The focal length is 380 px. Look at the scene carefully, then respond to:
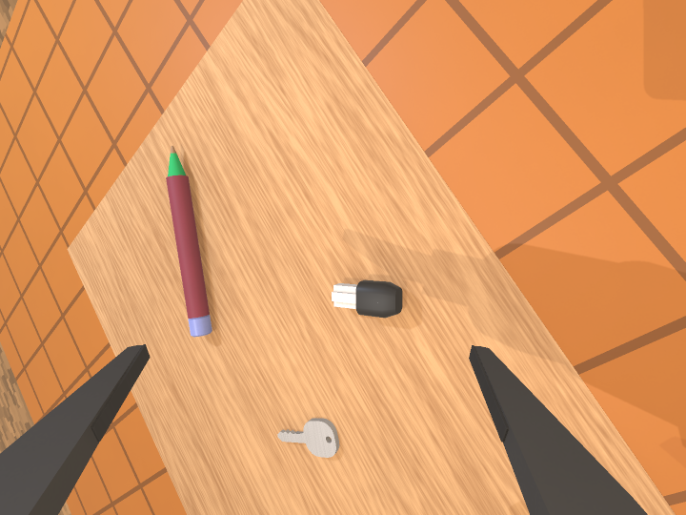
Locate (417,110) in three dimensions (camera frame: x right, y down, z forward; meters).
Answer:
(0.036, -0.070, 0.184)

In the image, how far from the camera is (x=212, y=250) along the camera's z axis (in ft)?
0.853

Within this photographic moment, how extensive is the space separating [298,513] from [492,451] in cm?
13.9

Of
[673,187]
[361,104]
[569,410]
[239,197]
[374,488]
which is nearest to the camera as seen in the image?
[673,187]

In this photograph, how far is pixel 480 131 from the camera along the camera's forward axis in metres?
0.171

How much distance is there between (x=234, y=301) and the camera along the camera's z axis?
0.255 meters

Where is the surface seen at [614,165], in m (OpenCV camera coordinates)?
(0.105, -0.036, 0.149)

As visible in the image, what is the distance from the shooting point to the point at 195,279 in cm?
25.6

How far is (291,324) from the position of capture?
0.234 metres

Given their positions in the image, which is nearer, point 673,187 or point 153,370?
point 673,187

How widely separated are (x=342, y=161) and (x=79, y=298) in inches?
11.54

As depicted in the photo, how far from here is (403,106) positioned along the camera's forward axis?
7.35 inches

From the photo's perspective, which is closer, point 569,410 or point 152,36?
point 569,410

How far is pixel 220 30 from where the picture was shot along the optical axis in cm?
23.7

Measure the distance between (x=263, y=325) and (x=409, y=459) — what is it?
0.115m

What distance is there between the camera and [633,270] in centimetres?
15.0

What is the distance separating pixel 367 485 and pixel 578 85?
224mm

